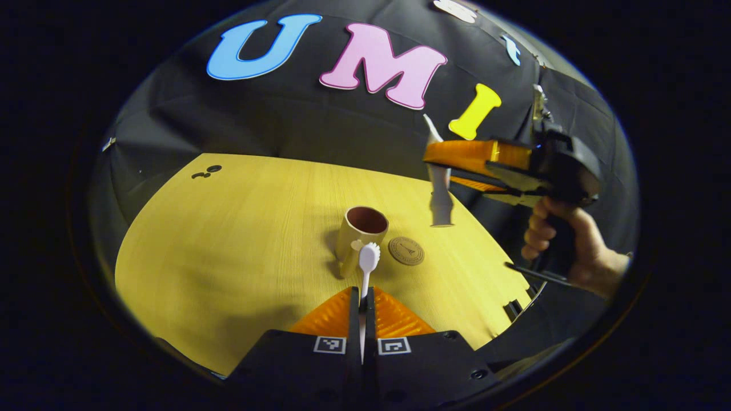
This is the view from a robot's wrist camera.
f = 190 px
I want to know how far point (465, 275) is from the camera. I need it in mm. 380 millimeters
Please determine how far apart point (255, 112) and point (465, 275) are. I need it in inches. 31 inches
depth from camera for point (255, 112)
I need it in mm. 413 millimeters
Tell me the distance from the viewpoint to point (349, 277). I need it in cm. 30 centimeters
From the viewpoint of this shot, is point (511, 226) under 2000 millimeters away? yes
